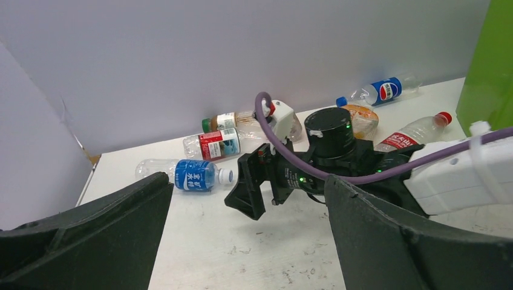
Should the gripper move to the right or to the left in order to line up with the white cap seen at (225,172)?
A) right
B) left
B)
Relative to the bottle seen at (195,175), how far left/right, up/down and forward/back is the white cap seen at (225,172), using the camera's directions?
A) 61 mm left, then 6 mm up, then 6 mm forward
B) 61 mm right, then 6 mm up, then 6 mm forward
B)
